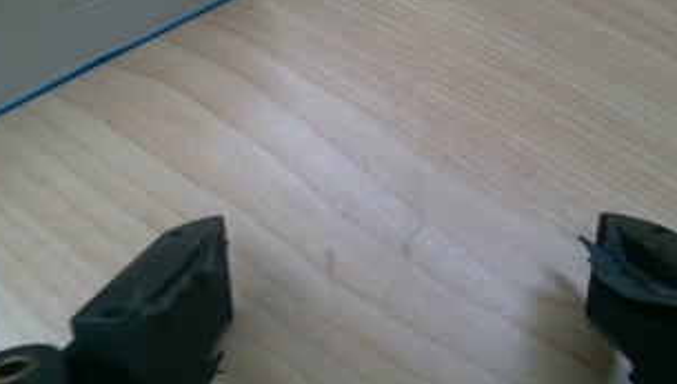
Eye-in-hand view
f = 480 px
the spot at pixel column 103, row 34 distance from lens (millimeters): 141
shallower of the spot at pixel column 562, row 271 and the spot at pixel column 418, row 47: spot at pixel column 562, row 271
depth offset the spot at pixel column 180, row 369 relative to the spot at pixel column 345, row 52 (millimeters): -73
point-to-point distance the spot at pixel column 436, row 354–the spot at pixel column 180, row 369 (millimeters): 52
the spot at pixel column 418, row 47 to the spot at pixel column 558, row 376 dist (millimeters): 96
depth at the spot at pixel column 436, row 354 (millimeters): 98
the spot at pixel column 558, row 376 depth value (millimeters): 94
